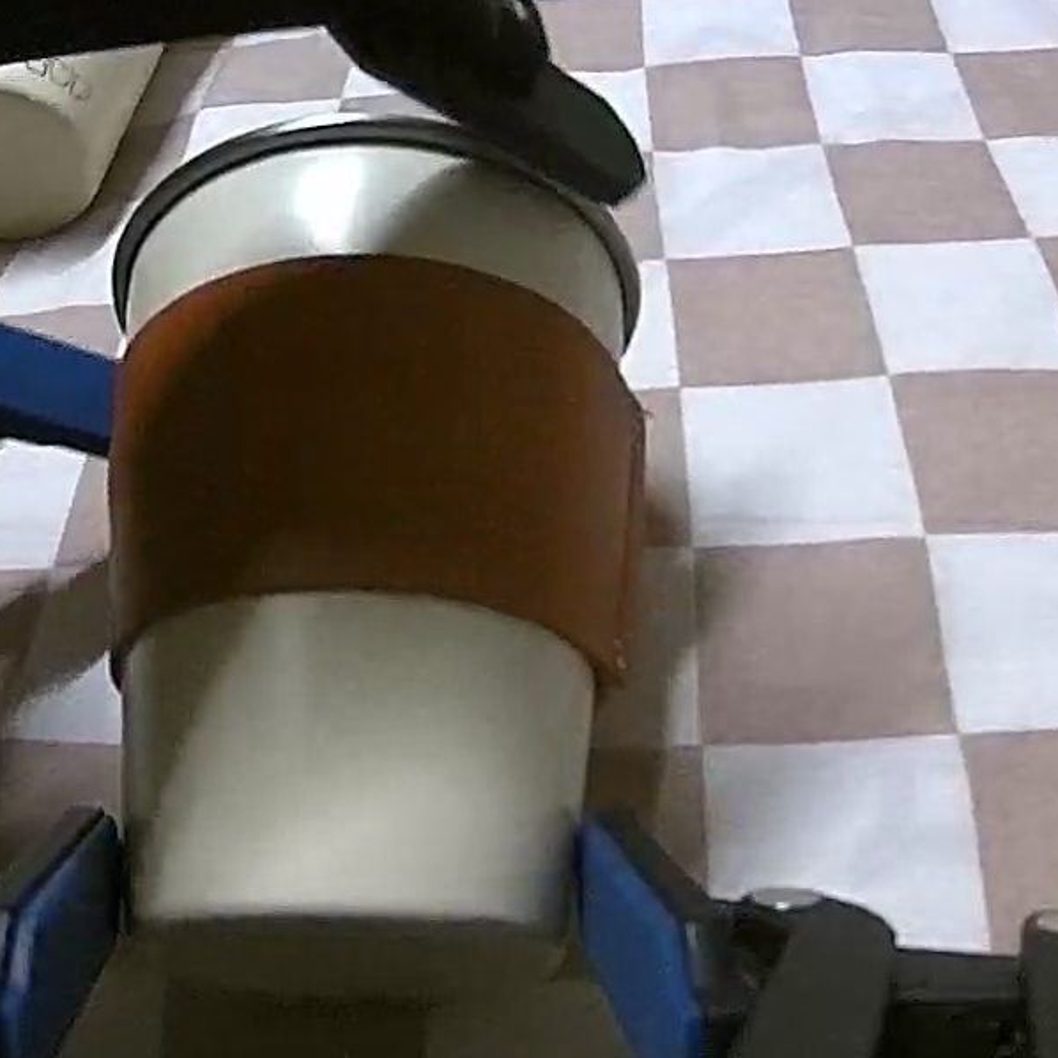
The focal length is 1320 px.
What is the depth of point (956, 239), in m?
0.255
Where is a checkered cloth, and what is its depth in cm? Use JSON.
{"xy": [965, 666], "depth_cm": 19.3}
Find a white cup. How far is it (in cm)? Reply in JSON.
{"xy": [354, 777], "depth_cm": 12.3}
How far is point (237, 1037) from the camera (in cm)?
18.0
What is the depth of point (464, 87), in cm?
14.5
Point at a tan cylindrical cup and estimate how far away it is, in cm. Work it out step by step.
Location: (375, 418)
Edges: (116, 552), (634, 564)
Span in the image = √((634 - 116)² + (564 - 552)²) = 518 px
Actual span ≈ 5.8 cm
Depth = focal length × actual span / span in the image = 1320 × 5.8 / 518 = 14.8 cm
